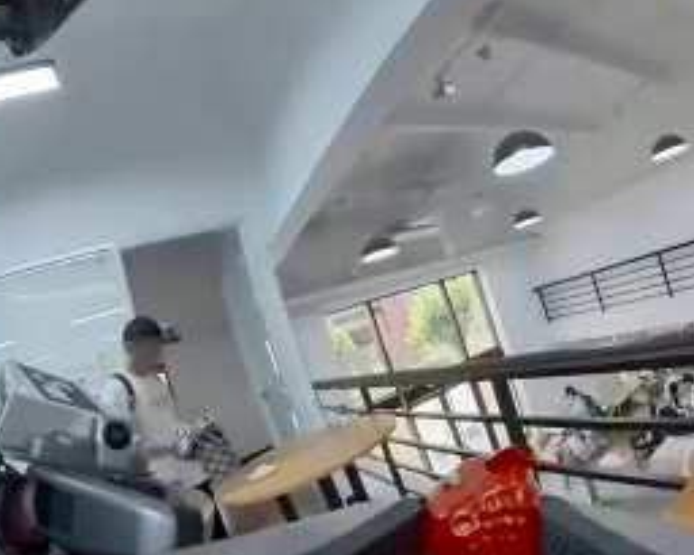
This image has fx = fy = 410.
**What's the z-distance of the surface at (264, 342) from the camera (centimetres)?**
268.0

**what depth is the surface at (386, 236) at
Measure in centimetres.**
446.0

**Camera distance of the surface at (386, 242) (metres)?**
4.383

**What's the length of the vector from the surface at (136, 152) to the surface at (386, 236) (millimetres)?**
2603

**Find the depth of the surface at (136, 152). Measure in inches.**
98.8

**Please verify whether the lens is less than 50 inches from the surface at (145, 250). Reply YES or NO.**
NO

